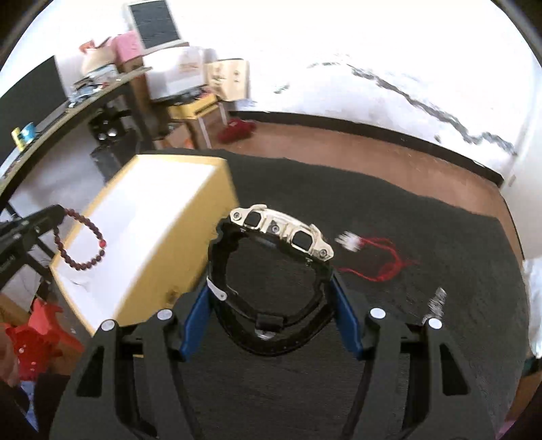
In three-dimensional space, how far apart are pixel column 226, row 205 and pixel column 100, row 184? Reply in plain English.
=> Estimated: 138.7 cm.
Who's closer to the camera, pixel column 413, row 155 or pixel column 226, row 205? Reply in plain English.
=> It's pixel column 226, row 205.
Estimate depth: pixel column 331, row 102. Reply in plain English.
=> It's 126.5 cm away.
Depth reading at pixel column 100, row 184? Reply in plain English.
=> About 107.2 cm.
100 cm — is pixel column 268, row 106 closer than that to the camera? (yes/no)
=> no
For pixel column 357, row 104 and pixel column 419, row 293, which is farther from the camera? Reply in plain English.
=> Pixel column 357, row 104 is more distant.
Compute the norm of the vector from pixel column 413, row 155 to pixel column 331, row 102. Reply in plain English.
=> approx 70.0 cm
